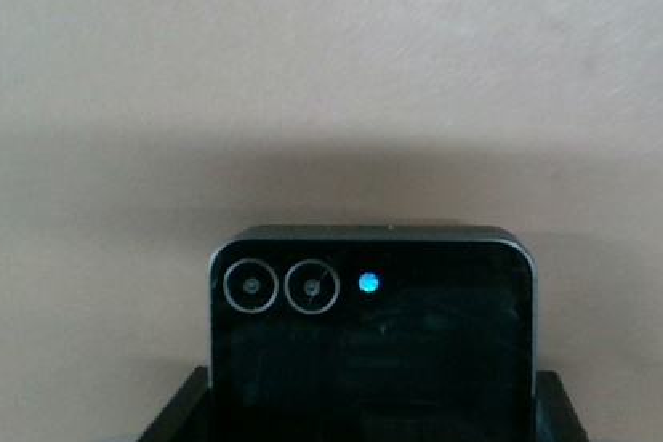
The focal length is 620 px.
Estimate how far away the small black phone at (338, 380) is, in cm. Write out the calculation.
Actual size ≈ 6.9 cm
Edge pixels: (212, 380), (534, 380)
Apparent size = 534 − 212 = 322 px
Distance = focal length × actual size ÷ apparent size = 620 × 6.9 ÷ 322 = 13.3 cm
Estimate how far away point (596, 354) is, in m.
0.176
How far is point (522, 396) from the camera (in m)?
0.134
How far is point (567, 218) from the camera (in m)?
0.172
